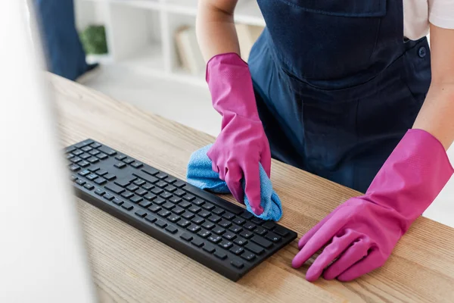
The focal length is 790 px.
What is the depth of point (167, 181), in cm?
121.8
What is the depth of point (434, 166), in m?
1.17
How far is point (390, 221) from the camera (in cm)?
113.4
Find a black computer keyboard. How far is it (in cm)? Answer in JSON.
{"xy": [174, 210], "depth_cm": 114.7}
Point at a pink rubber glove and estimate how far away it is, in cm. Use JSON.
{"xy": [237, 129], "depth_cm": 129.4}
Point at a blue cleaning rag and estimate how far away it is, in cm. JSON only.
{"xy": [218, 185], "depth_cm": 122.7}
